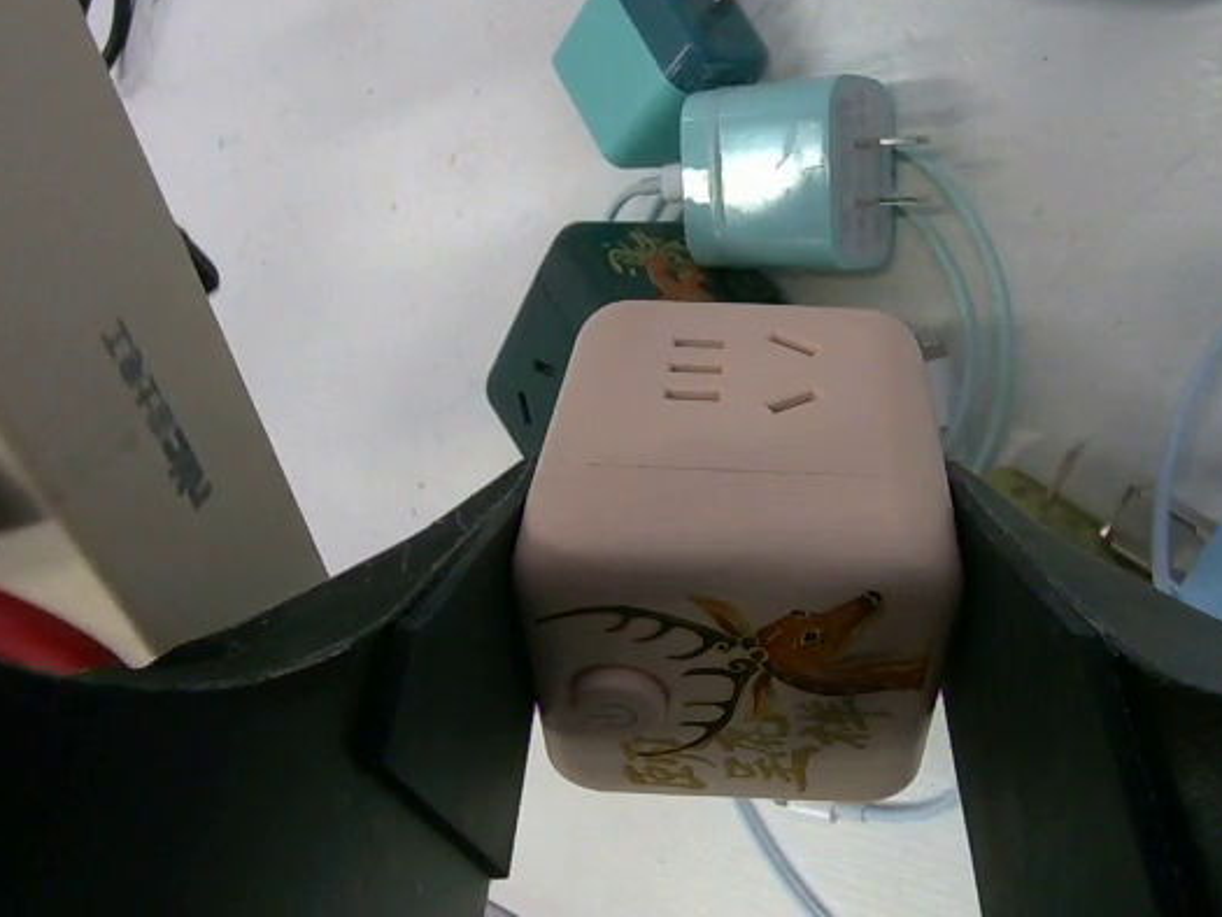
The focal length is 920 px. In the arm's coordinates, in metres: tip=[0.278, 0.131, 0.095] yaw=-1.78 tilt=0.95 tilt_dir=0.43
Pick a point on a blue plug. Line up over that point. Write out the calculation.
Blue plug: pixel (662, 33)
Spot straight below the gripper: (973, 406)
Error right in the picture ≈ -0.068 m
Error up in the picture ≈ 0.087 m
Picture right, in the arm's axes = (cos(yaw), sin(yaw)) = (cos(-1.78), sin(-1.78)) = (-0.208, -0.978)
Picture up, in the arm's axes = (-sin(yaw), cos(yaw)) = (0.978, -0.208)
Move = error right * picture right + error up * picture up = -0.068 * (-0.208, -0.978) + 0.087 * (0.978, -0.208) = (0.099, 0.048) m
Goal = tip + move = (0.278, 0.131) + (0.099, 0.048) = (0.377, 0.179) m
Distance to move = sqrt(0.099^2 + 0.048^2) = 0.110 m
Already lined up (within 0.02 m)? 0.110 >= 0.02, so no
